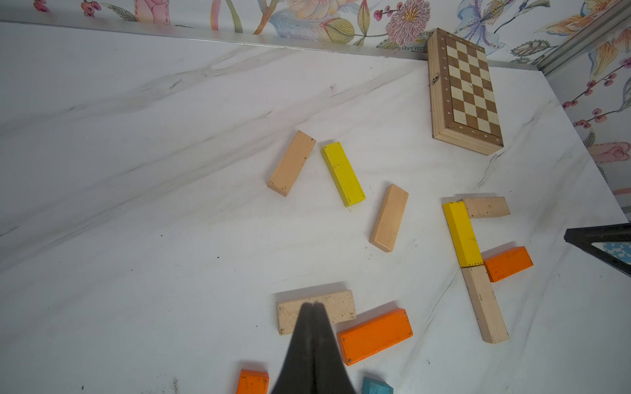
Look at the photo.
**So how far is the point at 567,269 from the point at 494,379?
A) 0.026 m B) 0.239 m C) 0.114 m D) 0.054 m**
B) 0.239 m

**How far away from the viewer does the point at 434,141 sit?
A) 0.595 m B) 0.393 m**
B) 0.393 m

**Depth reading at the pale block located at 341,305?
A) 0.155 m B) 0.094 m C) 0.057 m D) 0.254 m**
D) 0.254 m

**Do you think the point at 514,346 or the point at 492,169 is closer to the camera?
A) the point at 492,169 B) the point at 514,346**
B) the point at 514,346

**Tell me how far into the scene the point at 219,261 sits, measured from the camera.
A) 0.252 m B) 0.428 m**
A) 0.252 m

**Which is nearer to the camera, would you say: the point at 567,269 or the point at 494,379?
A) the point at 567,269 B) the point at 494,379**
B) the point at 494,379

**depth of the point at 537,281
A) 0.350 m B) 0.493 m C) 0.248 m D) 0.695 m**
A) 0.350 m

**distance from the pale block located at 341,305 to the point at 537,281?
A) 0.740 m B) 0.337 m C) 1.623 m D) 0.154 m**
B) 0.337 m

